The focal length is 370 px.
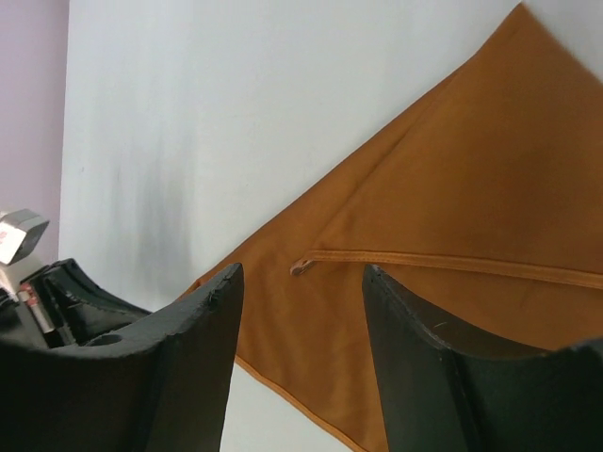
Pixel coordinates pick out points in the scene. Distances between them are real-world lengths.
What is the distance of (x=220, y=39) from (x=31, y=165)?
53.0 cm

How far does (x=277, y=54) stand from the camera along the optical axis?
0.349m

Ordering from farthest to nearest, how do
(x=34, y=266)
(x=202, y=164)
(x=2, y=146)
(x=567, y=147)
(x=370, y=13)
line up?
1. (x=2, y=146)
2. (x=202, y=164)
3. (x=34, y=266)
4. (x=370, y=13)
5. (x=567, y=147)

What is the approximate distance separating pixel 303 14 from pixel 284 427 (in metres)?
0.376

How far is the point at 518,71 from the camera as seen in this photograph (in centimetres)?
21.4

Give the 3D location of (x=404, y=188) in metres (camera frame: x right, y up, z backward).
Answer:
(0.069, 0.028, -0.258)

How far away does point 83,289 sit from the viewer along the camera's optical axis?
0.359 metres

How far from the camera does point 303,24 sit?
0.329 m

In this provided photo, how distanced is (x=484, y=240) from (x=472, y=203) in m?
0.024

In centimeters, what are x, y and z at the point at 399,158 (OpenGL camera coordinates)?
(6.6, 5.0, -26.0)

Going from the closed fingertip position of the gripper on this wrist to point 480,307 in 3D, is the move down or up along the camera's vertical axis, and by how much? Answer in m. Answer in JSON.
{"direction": "down", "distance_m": 0.032}

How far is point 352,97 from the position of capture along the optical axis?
0.296 metres

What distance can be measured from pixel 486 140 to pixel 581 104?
4.9cm

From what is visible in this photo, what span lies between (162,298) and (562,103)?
0.455 meters

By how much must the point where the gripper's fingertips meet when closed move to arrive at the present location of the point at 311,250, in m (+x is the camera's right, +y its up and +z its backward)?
(0.006, -0.002, -0.165)

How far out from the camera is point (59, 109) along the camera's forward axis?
72.5 centimetres

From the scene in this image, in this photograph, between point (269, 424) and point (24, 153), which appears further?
point (24, 153)

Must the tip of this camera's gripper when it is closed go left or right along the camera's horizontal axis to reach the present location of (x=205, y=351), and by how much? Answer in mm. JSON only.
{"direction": "left", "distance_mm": 24}

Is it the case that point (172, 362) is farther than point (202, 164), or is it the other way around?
point (202, 164)

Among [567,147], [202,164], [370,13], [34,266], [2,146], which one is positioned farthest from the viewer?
[2,146]

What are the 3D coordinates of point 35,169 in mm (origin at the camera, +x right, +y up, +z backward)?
(-522, 116, -703)

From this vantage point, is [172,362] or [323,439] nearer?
[172,362]

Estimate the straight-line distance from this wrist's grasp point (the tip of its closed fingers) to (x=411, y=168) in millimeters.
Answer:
142

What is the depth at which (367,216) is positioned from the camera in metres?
0.277

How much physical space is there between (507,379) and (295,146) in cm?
30.4

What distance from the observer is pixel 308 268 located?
0.318 m

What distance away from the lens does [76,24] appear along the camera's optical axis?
68.1 centimetres
